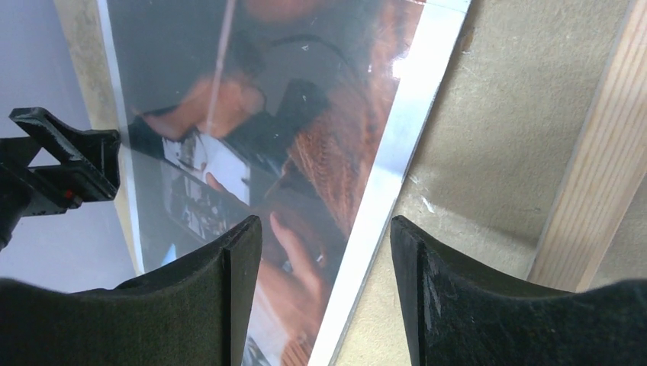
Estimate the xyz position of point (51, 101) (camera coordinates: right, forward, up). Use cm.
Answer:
(-34.0, 40.0, 10.7)

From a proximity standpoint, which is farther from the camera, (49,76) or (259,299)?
(49,76)

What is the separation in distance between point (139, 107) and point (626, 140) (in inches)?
13.09

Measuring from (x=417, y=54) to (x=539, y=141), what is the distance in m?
0.057

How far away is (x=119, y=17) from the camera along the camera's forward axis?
0.864 ft

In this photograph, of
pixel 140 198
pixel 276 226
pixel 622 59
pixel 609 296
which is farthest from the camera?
pixel 140 198

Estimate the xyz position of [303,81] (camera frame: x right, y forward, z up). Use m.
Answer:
(-0.014, 0.174, 0.056)

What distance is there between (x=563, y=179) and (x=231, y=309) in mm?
124

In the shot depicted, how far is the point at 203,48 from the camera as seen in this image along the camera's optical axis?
0.212 metres

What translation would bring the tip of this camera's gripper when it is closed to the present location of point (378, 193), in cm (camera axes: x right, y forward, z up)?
(2.6, 1.9, 1.3)

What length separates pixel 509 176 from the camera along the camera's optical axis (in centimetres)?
13.1

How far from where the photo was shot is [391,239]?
0.482ft

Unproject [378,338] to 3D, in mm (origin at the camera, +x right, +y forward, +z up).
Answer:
(31, 210, -96)

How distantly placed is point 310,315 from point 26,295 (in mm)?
221

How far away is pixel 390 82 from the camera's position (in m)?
0.146

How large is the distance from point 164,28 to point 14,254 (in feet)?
1.244

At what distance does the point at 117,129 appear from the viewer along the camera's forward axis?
0.346m

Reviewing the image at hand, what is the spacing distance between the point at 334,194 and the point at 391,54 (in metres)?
0.080

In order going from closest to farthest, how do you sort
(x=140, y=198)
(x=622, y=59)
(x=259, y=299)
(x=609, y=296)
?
(x=609, y=296) < (x=622, y=59) < (x=259, y=299) < (x=140, y=198)

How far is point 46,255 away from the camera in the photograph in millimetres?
434

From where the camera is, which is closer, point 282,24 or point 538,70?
point 538,70

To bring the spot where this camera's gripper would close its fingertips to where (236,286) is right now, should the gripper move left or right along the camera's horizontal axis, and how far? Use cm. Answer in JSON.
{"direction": "left", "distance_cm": 2.8}

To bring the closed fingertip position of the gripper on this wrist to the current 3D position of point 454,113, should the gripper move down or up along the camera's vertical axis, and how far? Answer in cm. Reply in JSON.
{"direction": "up", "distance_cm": 4.6}

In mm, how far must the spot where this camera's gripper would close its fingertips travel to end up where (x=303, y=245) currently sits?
76

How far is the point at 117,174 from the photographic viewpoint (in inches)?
12.51

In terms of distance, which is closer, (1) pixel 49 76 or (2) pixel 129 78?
(2) pixel 129 78

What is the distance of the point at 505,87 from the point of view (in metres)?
0.122
